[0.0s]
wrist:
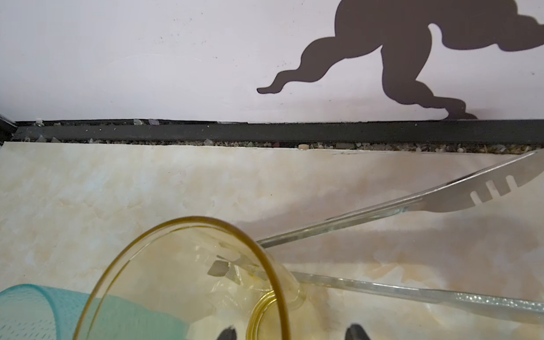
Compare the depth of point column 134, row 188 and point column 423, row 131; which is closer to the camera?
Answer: point column 423, row 131
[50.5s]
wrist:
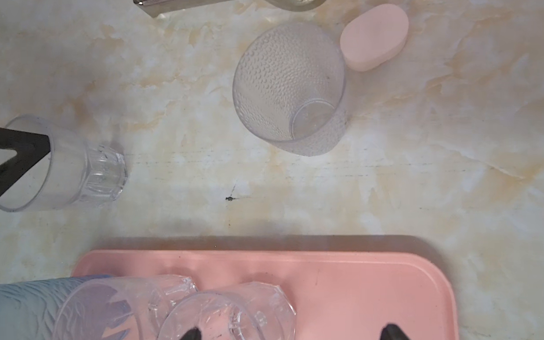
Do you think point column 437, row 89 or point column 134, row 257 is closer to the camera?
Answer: point column 437, row 89
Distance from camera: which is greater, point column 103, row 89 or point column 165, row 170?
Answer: point column 103, row 89
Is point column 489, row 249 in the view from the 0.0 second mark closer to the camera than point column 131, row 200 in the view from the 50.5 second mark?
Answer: Yes.
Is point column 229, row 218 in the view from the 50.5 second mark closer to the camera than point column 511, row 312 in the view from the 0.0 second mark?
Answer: No.
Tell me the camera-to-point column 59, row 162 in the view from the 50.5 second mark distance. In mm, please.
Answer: 268
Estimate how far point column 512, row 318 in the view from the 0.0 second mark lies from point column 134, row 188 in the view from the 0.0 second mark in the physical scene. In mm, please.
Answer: 343
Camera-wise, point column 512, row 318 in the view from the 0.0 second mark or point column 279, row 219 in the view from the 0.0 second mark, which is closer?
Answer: point column 512, row 318 in the view from the 0.0 second mark
